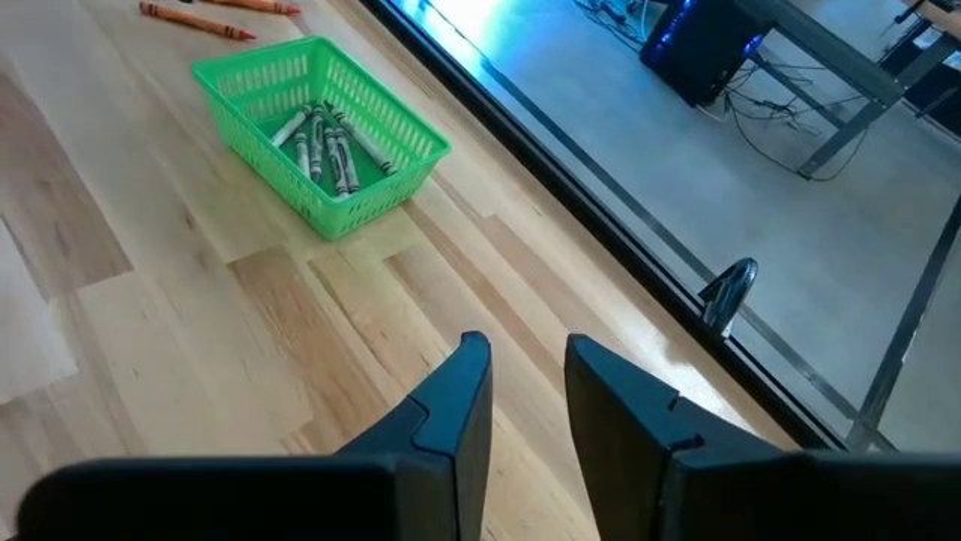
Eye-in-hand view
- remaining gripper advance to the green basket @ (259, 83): 11.7 in
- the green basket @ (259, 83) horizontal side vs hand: left
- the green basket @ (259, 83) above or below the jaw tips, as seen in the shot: above
